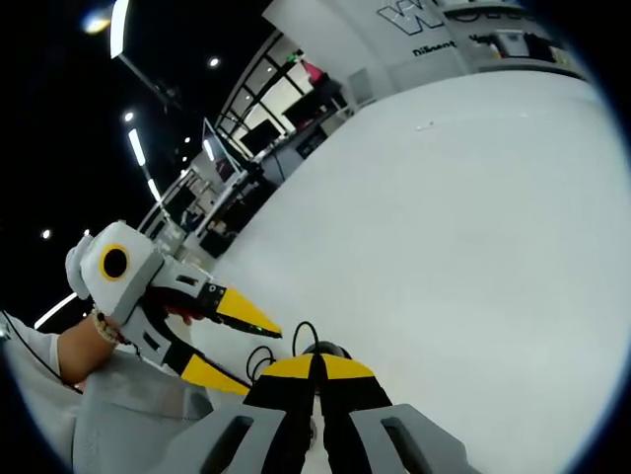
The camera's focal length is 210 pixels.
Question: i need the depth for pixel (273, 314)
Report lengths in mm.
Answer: 241mm

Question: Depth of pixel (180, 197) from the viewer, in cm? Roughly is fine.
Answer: 297cm

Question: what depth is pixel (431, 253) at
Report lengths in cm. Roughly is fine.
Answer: 16cm

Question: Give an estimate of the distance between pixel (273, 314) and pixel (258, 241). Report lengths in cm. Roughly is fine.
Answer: 23cm

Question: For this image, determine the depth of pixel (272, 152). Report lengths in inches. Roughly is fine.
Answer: 83in

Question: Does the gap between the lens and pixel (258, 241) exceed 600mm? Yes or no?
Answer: no

